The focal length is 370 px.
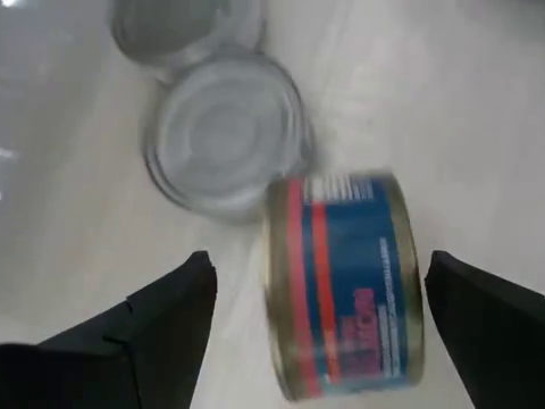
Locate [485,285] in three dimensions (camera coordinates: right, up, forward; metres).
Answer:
(0.047, -0.018, 0.079)

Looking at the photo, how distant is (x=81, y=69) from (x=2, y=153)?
0.081m

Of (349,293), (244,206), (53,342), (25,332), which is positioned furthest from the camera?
(25,332)

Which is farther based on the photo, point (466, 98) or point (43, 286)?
point (43, 286)

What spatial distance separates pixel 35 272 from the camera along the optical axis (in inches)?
9.31

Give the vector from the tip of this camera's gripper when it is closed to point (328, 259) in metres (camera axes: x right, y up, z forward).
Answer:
(0.002, 0.004, -0.003)

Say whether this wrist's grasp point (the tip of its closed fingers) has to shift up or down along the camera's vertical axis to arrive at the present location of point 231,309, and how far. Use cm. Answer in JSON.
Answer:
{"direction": "down", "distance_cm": 3.6}

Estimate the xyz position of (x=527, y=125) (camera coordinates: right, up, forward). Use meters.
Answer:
(0.125, 0.039, 0.175)

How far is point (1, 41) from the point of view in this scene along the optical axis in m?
0.287

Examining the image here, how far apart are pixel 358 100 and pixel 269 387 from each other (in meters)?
0.158

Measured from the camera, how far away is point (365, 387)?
4.39 inches

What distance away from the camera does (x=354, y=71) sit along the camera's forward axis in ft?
0.671

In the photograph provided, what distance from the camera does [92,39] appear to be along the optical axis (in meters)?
0.262

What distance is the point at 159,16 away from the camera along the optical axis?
0.679 ft

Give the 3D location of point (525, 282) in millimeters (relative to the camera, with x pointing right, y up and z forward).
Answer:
(116, -36, 162)

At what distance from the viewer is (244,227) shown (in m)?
0.204

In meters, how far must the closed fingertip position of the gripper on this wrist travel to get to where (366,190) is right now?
0.030

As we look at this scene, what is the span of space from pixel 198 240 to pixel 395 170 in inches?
4.51

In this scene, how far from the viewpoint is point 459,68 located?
0.189 m

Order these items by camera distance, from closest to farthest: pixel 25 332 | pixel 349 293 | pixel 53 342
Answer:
pixel 53 342
pixel 349 293
pixel 25 332

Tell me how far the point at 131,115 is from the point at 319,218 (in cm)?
17.7

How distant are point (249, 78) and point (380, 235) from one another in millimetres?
115

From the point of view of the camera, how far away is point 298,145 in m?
0.171

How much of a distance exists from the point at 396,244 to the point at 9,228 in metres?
0.255

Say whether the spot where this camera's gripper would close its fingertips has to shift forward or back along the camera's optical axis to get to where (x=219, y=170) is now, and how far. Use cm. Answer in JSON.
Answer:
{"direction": "forward", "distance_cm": 7.0}

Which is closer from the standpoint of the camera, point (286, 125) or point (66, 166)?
point (286, 125)

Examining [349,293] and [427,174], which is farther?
[427,174]
